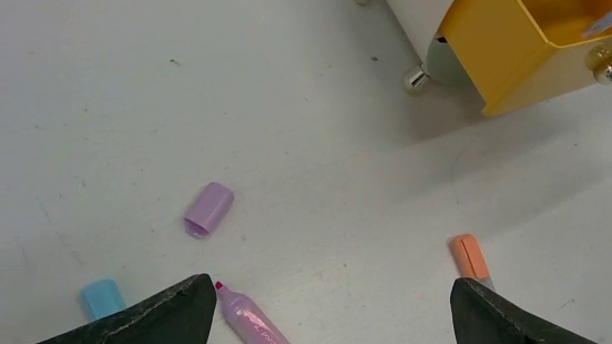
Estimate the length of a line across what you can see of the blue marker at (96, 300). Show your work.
Real size ≈ 2.9 cm
Opposite edges: (81, 307), (120, 291)
Size in the image = √((120 − 81)² + (307 − 291)²) = 42 px
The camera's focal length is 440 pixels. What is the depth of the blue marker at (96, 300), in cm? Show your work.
Distance = focal length × real size ÷ size in the image = 440 × 2.9 ÷ 42 = 30.4 cm
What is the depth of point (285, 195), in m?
0.38
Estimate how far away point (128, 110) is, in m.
0.36
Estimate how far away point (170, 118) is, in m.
0.37
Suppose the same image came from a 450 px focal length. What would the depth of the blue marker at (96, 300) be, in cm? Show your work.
Distance = focal length × real size ÷ size in the image = 450 × 2.9 ÷ 42 = 31.1 cm
